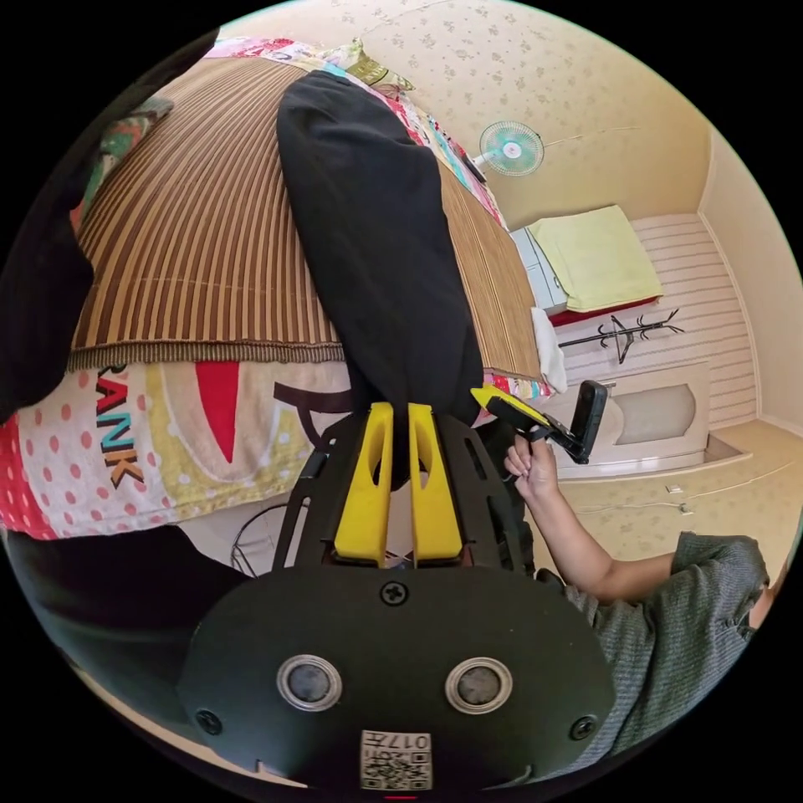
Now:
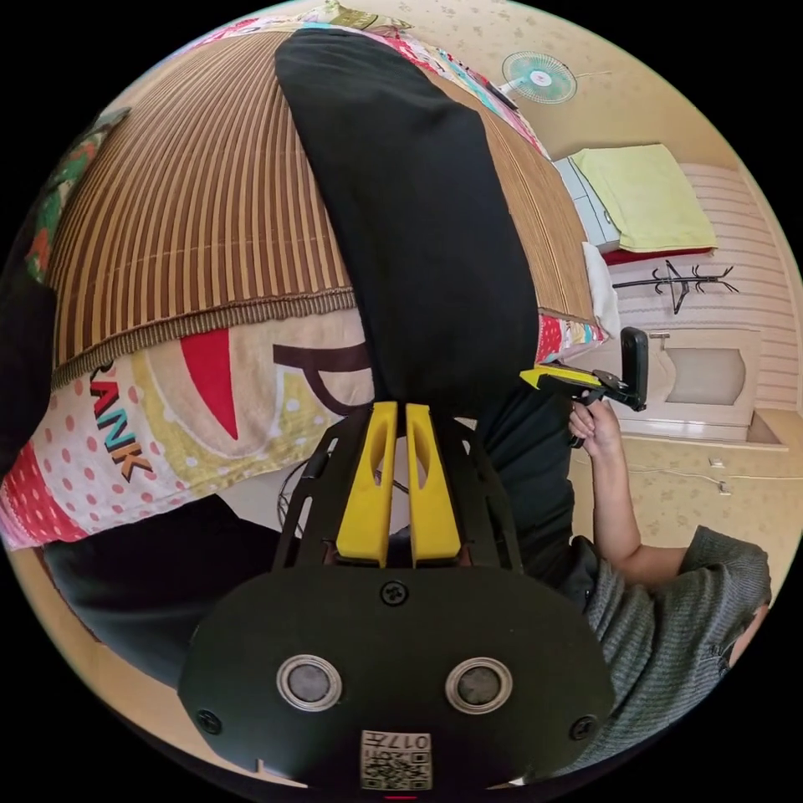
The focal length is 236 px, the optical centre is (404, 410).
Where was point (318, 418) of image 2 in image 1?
[303, 453]
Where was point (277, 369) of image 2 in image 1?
[275, 404]
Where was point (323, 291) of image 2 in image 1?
[319, 344]
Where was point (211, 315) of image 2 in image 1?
[226, 347]
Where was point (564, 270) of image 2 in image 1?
[513, 335]
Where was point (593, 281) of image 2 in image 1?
[540, 342]
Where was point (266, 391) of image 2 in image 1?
[263, 422]
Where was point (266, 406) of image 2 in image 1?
[262, 436]
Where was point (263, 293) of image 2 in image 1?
[271, 337]
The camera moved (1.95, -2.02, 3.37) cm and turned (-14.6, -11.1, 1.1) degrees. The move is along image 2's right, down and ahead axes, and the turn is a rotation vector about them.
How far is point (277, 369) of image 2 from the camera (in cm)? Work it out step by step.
Same point in image 1: (275, 404)
Lens distortion: too large to triangulate
Depth: about 14.8 cm
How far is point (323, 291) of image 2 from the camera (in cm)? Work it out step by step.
Same point in image 1: (319, 344)
Lens distortion: too large to triangulate
Depth: about 15.7 cm
